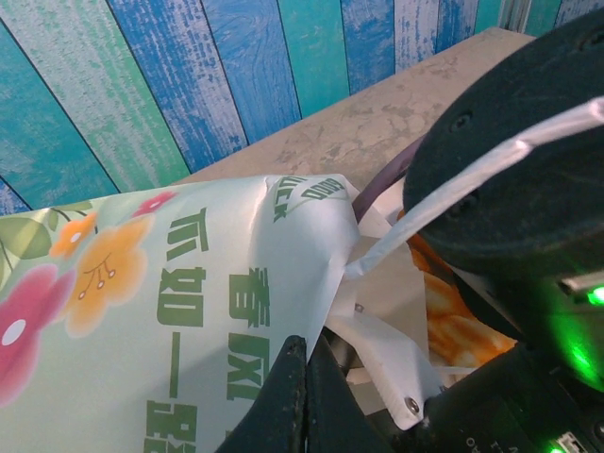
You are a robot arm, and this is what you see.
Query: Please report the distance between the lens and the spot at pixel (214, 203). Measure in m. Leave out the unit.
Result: 0.160
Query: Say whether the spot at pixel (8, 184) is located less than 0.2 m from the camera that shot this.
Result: no
